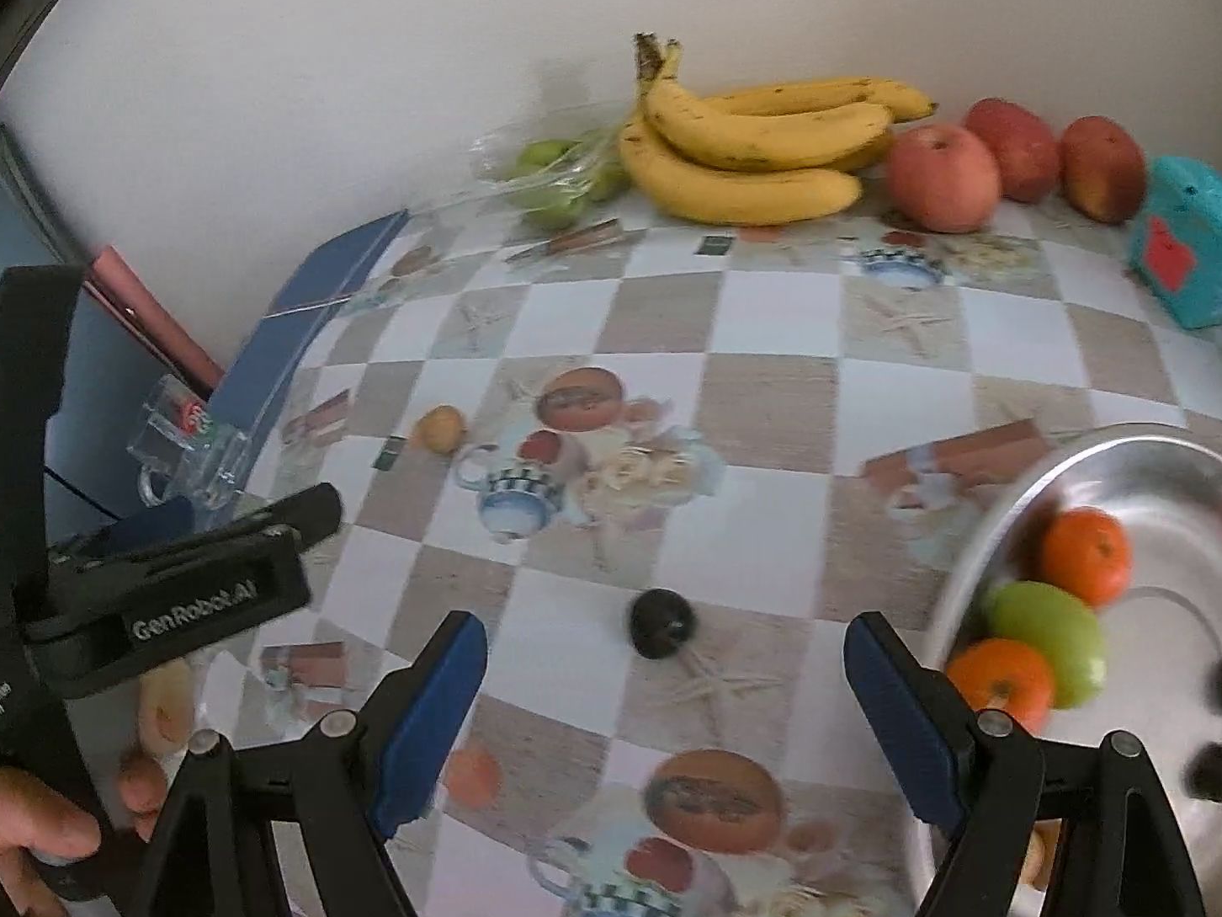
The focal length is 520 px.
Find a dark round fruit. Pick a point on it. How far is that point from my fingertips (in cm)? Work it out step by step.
Where the fingertips would meet: pixel (665, 621), depth ≈ 12.9 cm
Dark round fruit: pixel (662, 623), depth ≈ 18.5 cm
Forward = object depth - fingertip depth = 18.5 - 12.9 = 5.6 cm
Right of the fingertips ≈ -0.1 cm
Down from the fingertips ≈ 1.6 cm
Total distance = sqrt(forward^2 + right^2 + down^2) = sqrt(5.6^2 + (-0.1)^2 + 1.6^2) = 5.8 cm
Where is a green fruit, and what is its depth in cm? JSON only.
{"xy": [1048, 638], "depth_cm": 12.8}
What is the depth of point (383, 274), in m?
0.434
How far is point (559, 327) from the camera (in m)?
0.303
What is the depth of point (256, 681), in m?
0.247
